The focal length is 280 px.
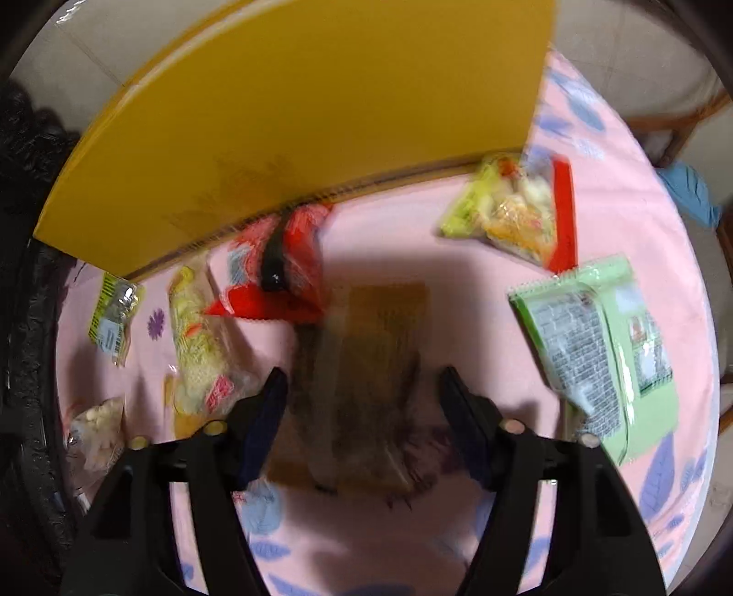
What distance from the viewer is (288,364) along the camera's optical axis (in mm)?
144

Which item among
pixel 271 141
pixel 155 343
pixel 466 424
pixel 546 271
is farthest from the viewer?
pixel 155 343

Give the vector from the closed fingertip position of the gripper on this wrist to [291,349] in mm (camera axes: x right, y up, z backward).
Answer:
(-40, 10, -17)

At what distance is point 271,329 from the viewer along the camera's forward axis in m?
0.153

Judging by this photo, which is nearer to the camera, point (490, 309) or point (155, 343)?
point (490, 309)

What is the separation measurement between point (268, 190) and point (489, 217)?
111 mm

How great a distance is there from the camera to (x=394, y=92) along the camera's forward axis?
0.286ft

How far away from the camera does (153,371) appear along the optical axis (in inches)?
6.63

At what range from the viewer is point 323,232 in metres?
0.161

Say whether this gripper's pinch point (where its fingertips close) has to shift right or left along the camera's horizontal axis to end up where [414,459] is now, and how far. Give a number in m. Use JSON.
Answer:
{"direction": "right", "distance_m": 0.023}

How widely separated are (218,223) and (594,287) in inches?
8.23

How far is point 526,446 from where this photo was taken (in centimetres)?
6.2

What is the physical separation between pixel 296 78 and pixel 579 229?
159 millimetres

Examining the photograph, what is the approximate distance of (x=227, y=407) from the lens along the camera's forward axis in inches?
4.28

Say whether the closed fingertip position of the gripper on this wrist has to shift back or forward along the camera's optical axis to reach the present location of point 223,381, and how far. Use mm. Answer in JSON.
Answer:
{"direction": "back", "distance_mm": 20}

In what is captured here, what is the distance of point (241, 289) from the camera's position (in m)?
0.115

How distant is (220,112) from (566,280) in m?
0.171

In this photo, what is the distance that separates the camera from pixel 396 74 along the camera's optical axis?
79 mm

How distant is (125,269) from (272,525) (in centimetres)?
22.1

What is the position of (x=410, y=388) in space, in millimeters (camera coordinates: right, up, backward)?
(22, -41, -127)

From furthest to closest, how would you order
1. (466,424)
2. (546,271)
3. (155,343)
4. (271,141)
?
(155,343)
(546,271)
(271,141)
(466,424)

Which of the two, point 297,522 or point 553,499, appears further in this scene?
point 297,522

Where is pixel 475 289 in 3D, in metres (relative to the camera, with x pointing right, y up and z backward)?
(0.055, 0.006, -0.133)

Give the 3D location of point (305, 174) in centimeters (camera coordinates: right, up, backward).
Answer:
(-2.9, 6.2, -12.8)

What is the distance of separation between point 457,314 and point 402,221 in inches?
2.33

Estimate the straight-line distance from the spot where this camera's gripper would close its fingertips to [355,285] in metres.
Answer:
0.047

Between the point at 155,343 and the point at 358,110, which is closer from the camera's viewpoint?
the point at 358,110
